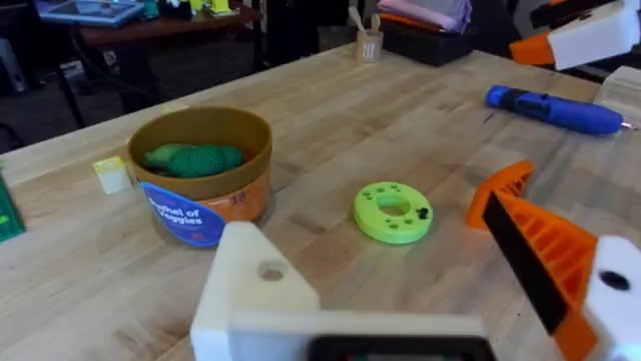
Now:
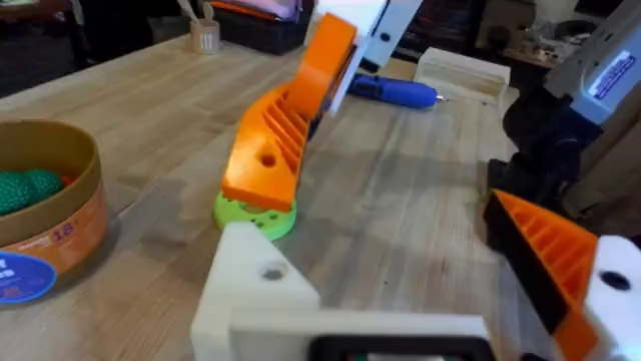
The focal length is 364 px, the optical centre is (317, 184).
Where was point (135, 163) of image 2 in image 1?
[294, 153]
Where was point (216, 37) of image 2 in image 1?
[378, 47]
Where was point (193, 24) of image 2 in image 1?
[359, 34]
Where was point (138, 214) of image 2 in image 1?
[290, 196]
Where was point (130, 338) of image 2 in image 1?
hidden
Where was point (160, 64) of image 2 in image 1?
[325, 69]
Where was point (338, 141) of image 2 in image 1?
[487, 159]
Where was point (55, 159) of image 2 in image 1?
[239, 141]
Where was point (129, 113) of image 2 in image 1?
[295, 110]
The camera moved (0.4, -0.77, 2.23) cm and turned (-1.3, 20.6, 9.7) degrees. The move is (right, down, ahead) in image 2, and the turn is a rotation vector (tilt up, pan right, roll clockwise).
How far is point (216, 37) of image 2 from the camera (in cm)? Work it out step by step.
Match in image 1: (378, 47)
Lens distortion: small
Without the rotation = (378, 47) rotated by (1.3, -20.6, -9.7) degrees = (221, 38)
Parallax in x = 221 - 216 = 5 px, too small to triangulate
Estimated depth ~ 76.6 cm
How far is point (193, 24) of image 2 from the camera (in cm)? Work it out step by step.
Match in image 1: (359, 34)
Lens distortion: small
Without the rotation = (359, 34) rotated by (1.3, -20.6, -9.7) degrees = (198, 25)
Parallax in x = 198 - 193 = 5 px, too small to triangulate
Estimated depth ~ 74.8 cm
